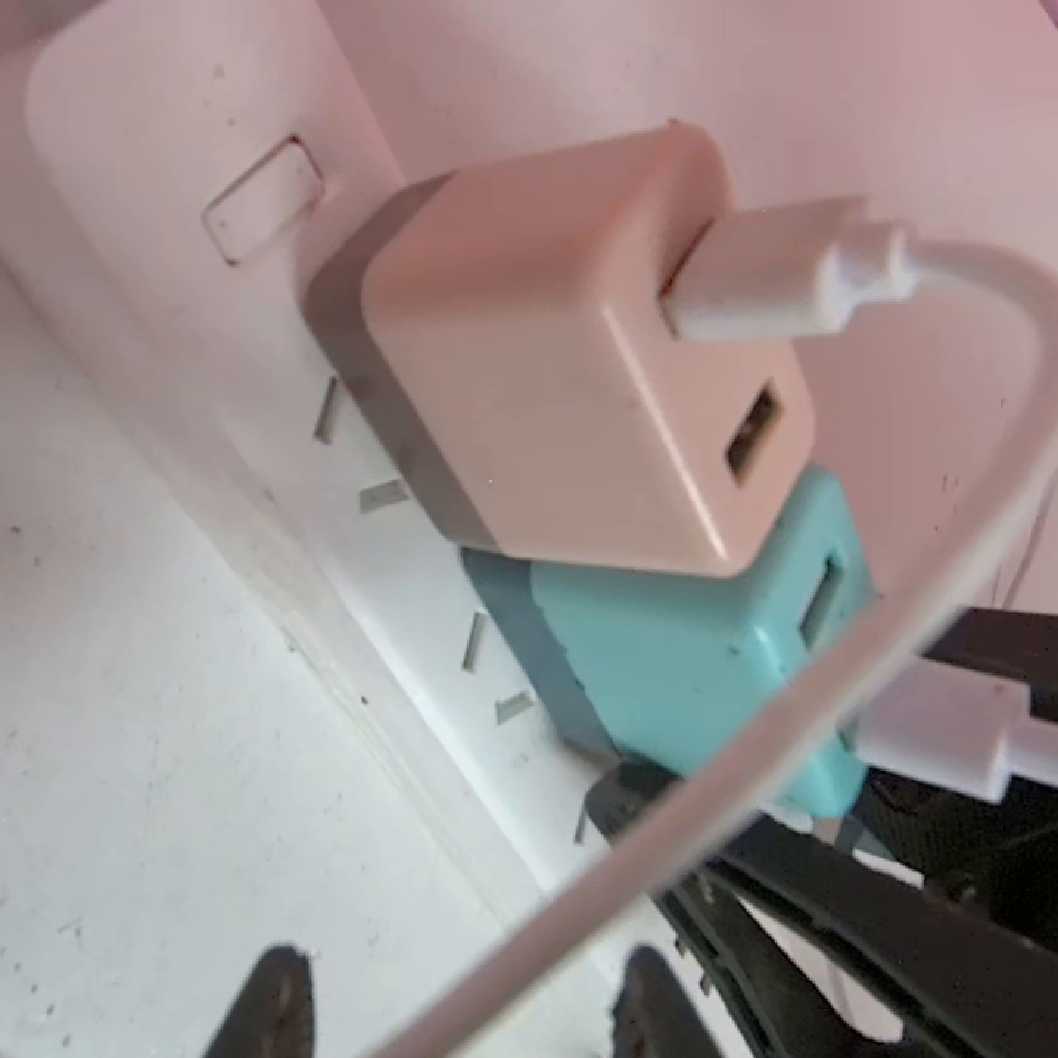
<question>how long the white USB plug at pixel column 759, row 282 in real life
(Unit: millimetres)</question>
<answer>roughly 20mm</answer>
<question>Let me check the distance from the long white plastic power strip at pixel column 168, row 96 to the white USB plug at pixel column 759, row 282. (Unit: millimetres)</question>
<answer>roughly 64mm</answer>
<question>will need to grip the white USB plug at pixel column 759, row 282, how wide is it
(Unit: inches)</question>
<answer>roughly 0.4in</answer>
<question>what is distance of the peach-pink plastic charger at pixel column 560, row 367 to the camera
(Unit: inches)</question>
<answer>roughly 3.7in</answer>
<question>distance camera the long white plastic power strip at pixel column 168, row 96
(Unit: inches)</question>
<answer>roughly 4.1in</answer>
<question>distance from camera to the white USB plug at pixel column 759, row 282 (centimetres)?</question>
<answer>roughly 8.5cm</answer>
